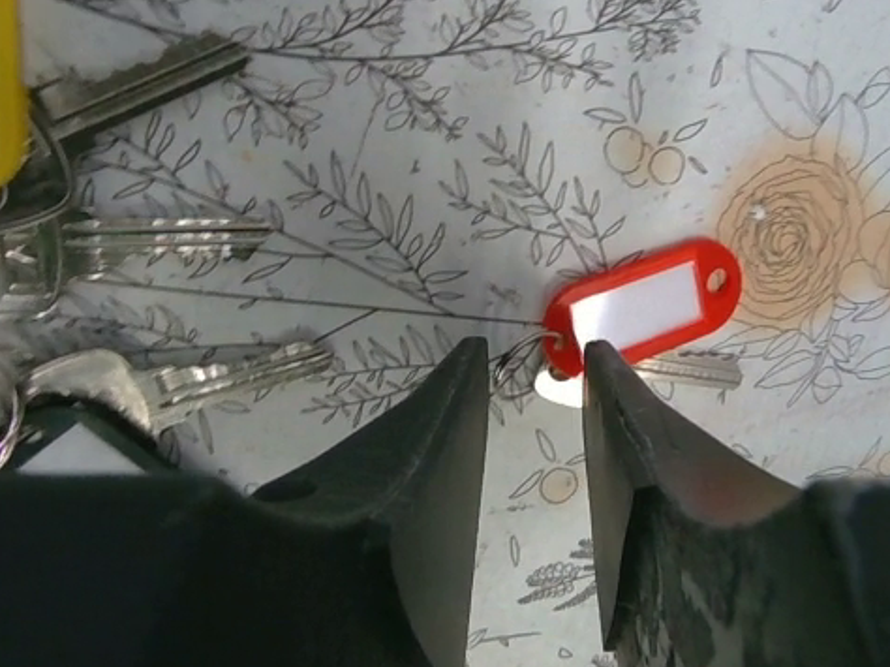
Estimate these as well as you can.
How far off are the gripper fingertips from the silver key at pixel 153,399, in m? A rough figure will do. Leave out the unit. 0.07
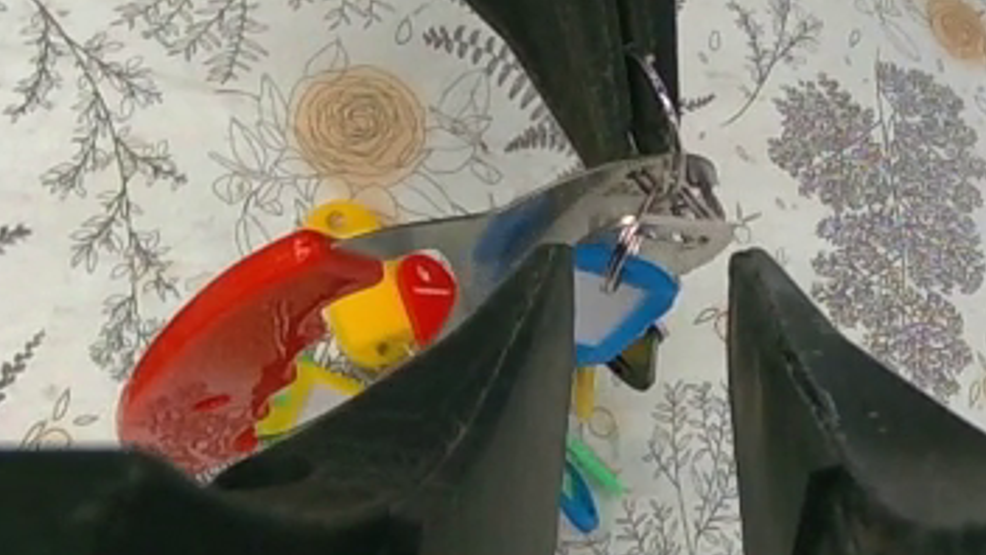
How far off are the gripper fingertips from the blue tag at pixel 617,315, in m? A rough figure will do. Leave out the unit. 0.04
